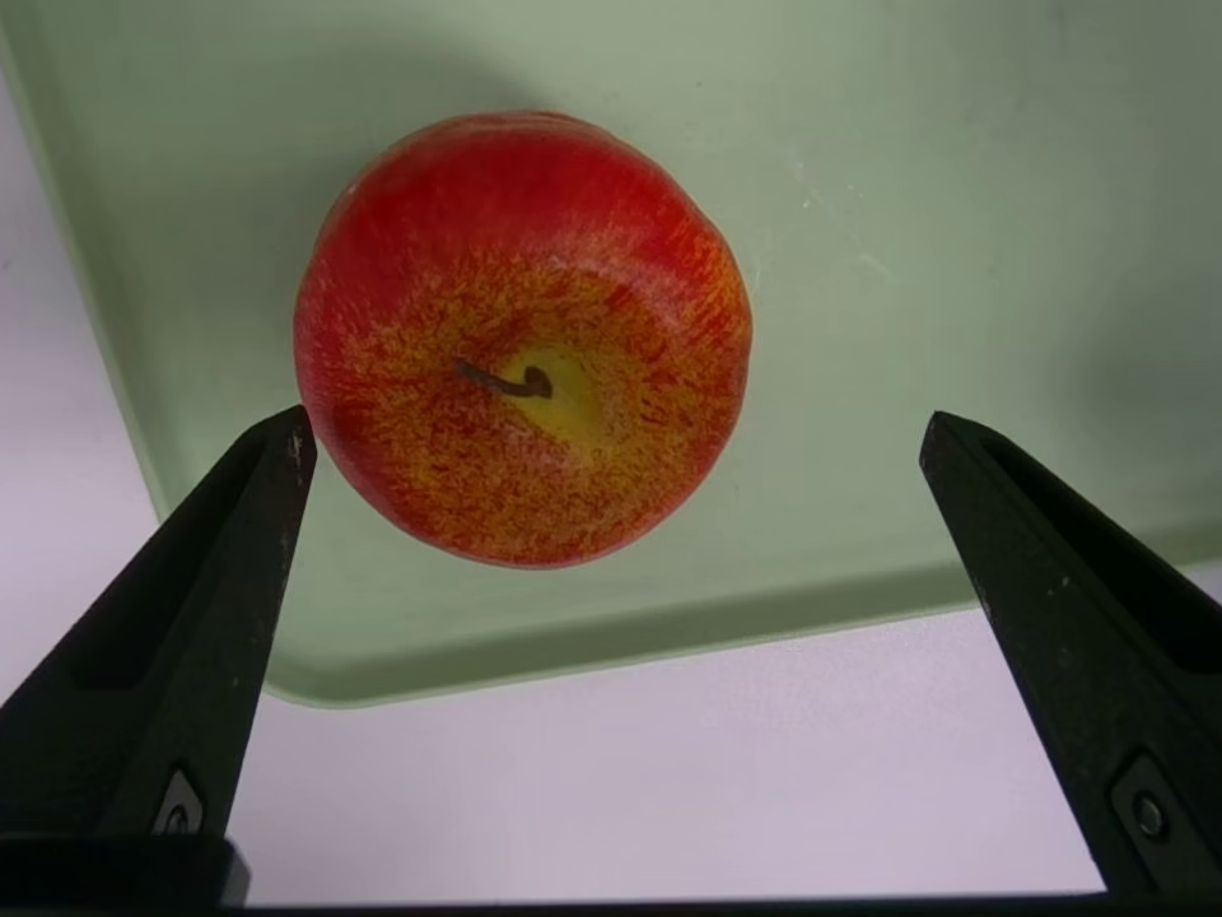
<question>With pixel x increasing to the right, is the image centre's x minus the green tray near (1036, 192)'s x-coordinate positive or negative?
A) positive
B) negative</question>
<answer>B) negative</answer>
<question>After spinning the image half a turn, is the green tray near (1036, 192) on the right-hand side?
A) no
B) yes</question>
<answer>A) no</answer>
